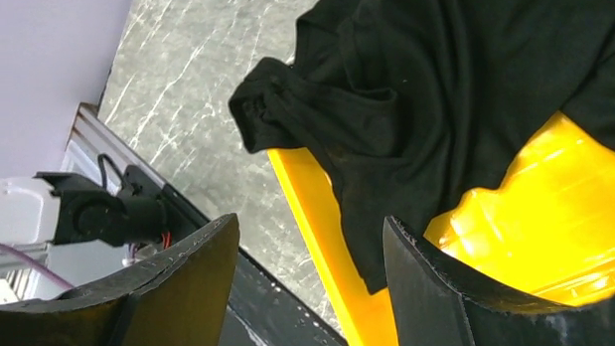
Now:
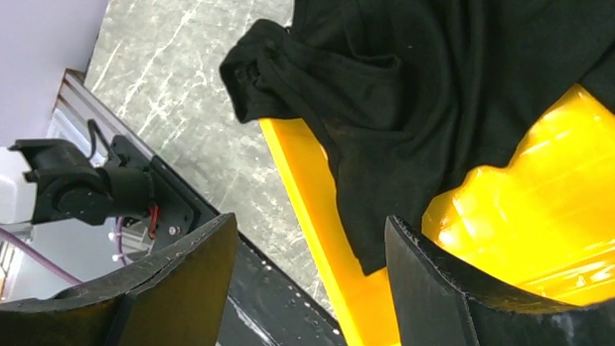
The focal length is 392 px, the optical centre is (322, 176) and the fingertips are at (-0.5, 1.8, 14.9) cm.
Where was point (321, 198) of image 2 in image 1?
[326, 221]
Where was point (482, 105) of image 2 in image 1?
[473, 132]
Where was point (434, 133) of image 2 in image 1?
[430, 158]
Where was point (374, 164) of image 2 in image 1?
[375, 189]
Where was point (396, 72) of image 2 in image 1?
[393, 103]
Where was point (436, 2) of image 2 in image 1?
[426, 41]
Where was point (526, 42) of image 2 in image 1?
[509, 75]
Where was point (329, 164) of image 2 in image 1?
[333, 190]
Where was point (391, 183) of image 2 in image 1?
[392, 206]
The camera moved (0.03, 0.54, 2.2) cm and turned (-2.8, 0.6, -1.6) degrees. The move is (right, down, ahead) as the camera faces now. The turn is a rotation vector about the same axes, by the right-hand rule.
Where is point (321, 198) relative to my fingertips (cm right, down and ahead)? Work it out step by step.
In image 1: (326, 221)
Lens distortion: small
Without the rotation = (326, 221) rotated by (2.8, -0.6, 1.6) degrees = (321, 202)
Shift in y = 202 - 198 = 4 px, too small to triangulate
Estimated depth ≈ 33.0 cm
Right of the camera = (x - centre x) · depth / focal length = (321 - 322) · 33.0 / 392 = -0.1 cm
Down from the camera = (y - centre y) · depth / focal length = (198 - 176) · 33.0 / 392 = 1.9 cm
Offset = (right, down, depth) - fingertips = (-0.1, 1.9, 33.0) - (-0.5, 1.8, 14.9) = (0.4, 0.1, 18.1) cm
If I closed now, would that point be between the fingertips? no
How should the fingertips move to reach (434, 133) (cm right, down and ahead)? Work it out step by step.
In image 1: (430, 158)
Lens distortion: small
Without the rotation = (430, 158) rotated by (2.8, -0.6, 1.6) degrees = (427, 142)
Shift in y = 142 - 133 = 9 px, too small to triangulate
Estimated depth ≈ 29.6 cm
Right of the camera = (x - centre x) · depth / focal length = (434 - 322) · 29.6 / 392 = 8.5 cm
Down from the camera = (y - centre y) · depth / focal length = (133 - 176) · 29.6 / 392 = -3.2 cm
Offset = (right, down, depth) - fingertips = (8.5, -3.2, 29.6) - (-0.5, 1.8, 14.9) = (9.0, -5.0, 14.7) cm
If I closed now, would that point be between the fingertips? no
